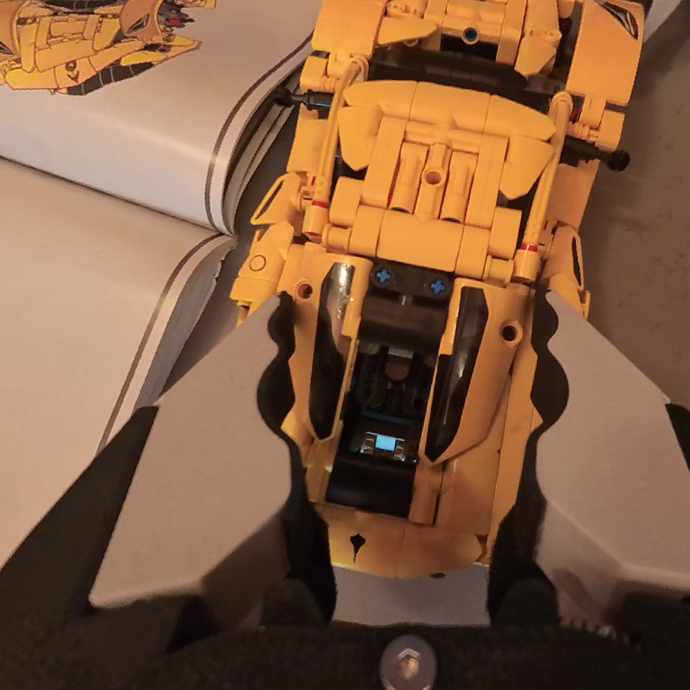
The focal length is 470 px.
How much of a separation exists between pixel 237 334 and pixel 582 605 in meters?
0.09

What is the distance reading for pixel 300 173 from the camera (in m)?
0.18

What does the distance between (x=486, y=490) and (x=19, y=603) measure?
10.3 cm

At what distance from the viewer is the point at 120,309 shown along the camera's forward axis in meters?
0.20

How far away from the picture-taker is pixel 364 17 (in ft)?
0.60

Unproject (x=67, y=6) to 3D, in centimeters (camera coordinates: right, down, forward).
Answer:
(-11.8, -14.8, 22.6)

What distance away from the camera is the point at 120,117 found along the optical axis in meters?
0.20

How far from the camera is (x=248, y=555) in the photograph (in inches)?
2.69

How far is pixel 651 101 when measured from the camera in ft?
0.69

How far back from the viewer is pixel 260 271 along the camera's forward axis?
162 mm

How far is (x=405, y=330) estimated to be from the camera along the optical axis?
0.14 m

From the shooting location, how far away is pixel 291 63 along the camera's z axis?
0.715ft

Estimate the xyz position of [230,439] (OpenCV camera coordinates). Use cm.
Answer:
(-1.9, 1.6, 8.7)

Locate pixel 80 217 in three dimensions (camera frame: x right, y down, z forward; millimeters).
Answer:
(-105, -53, 214)
